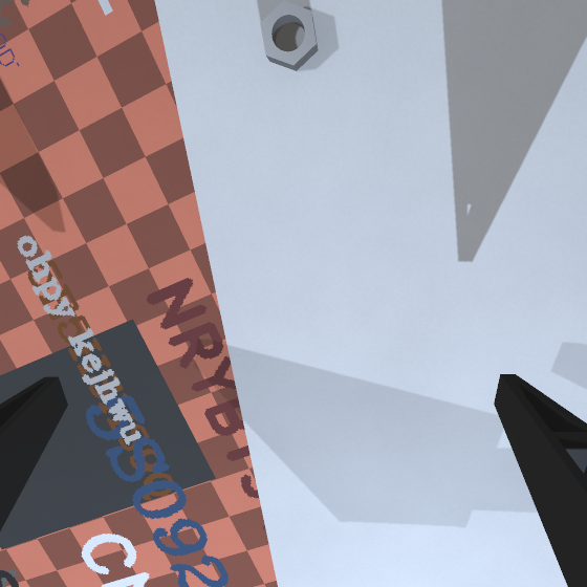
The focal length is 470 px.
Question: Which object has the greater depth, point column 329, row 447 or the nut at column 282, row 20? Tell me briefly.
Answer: Probably point column 329, row 447.

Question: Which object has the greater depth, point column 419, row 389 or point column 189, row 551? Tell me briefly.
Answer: Probably point column 189, row 551.

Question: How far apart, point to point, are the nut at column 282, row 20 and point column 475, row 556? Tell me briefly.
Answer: ~16.9 cm

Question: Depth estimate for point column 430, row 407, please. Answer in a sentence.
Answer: Point column 430, row 407 sits about 14.1 cm away.

